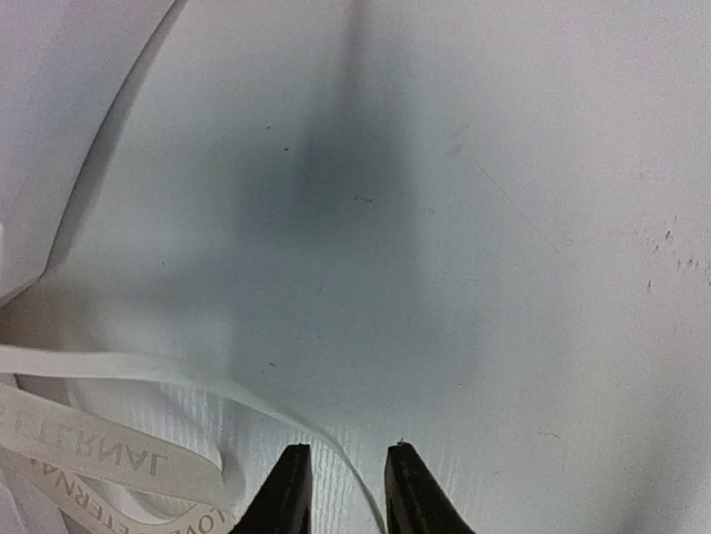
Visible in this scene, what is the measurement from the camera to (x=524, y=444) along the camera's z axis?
0.153m

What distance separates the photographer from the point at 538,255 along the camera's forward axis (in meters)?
0.159

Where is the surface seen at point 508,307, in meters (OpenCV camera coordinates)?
(0.070, 0.017, 0.157)

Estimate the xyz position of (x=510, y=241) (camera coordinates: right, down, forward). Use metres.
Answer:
(0.072, -0.011, 0.158)

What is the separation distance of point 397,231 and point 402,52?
0.088 m

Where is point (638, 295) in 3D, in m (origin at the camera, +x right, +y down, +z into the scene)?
(0.150, 0.014, 0.159)

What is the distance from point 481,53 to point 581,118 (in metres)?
0.062

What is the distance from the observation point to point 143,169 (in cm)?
15.6

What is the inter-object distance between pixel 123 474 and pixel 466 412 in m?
0.140

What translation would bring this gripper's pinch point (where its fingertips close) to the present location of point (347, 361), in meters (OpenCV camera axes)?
(-0.003, -0.013, 0.060)

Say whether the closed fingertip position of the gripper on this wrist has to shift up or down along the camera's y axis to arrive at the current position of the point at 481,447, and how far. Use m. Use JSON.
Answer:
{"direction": "down", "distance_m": 0.030}

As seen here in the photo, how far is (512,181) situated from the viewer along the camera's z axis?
0.525ft

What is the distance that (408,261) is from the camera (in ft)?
0.514

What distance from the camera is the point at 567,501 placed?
15.2cm

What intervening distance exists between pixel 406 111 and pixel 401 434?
141mm

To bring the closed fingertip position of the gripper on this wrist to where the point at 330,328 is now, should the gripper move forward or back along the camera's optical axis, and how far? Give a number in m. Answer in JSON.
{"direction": "forward", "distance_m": 0.061}

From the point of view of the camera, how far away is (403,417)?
15.3cm

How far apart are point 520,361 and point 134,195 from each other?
19.0 cm

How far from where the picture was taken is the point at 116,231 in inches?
6.06

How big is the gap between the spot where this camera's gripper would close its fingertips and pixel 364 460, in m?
0.066

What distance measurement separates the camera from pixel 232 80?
0.159 m

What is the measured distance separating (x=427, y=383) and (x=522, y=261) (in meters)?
0.068
